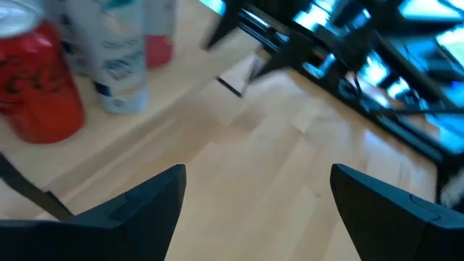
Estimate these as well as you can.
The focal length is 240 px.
Find: distance between gripper tips and the red can @ (x=40, y=107). A rough figure will do. Approximately 197 millimetres.
